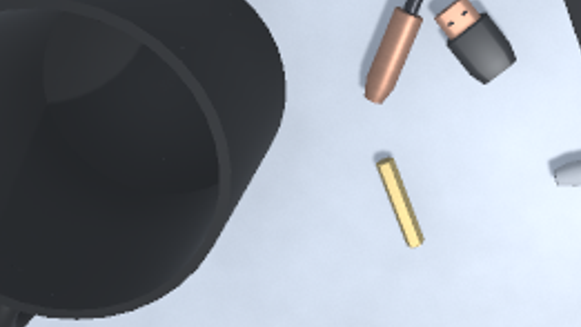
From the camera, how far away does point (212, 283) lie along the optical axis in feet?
1.047

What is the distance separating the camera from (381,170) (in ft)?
0.930

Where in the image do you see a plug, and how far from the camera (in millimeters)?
[395,47], 262 millimeters

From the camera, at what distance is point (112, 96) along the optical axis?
0.293 meters

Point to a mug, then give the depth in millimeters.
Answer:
[81,139], 301 millimeters

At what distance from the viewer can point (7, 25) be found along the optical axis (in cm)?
24.4

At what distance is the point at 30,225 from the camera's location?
0.850 ft

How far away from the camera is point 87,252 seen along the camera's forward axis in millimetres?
258

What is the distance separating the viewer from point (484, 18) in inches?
9.97
